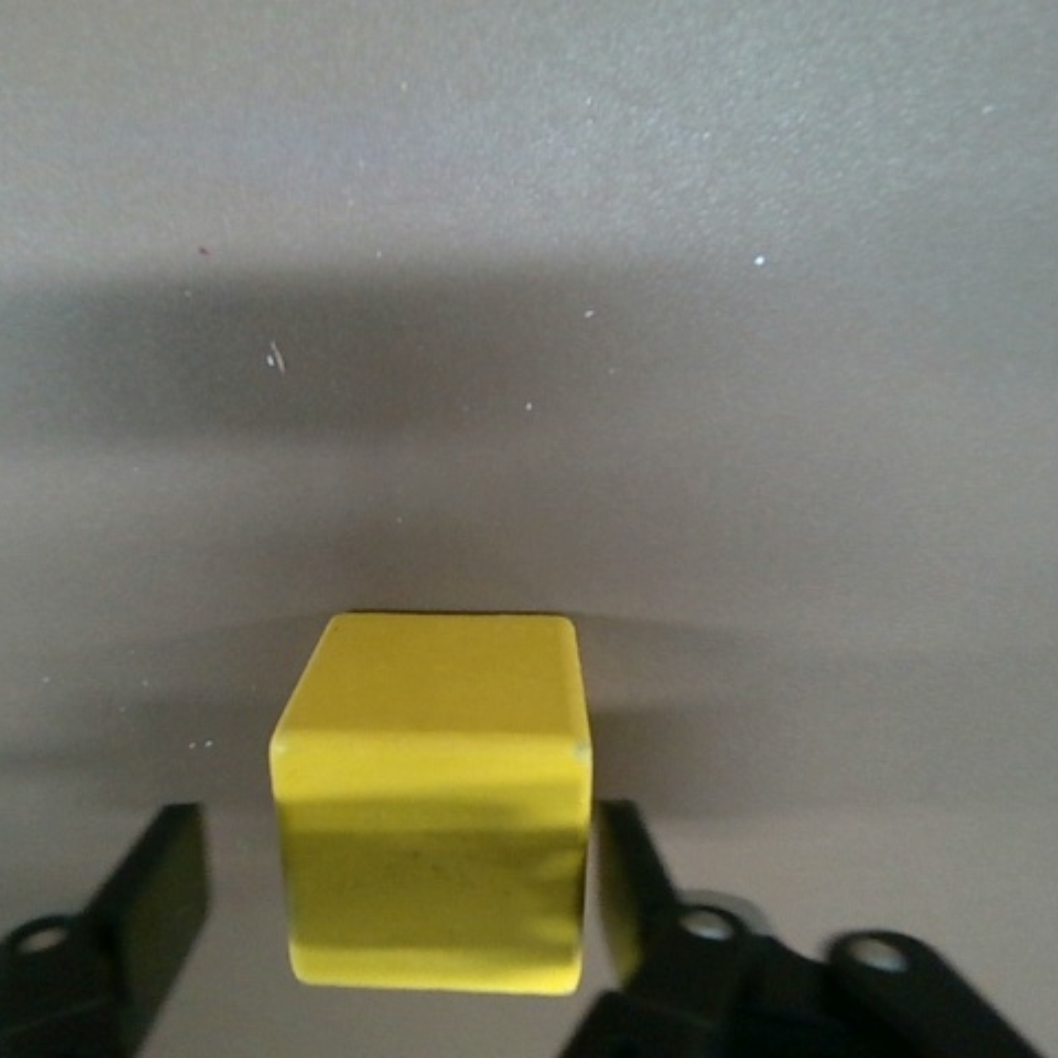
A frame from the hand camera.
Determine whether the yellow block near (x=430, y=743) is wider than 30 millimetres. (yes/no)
Yes.

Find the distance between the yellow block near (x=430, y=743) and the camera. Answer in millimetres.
137

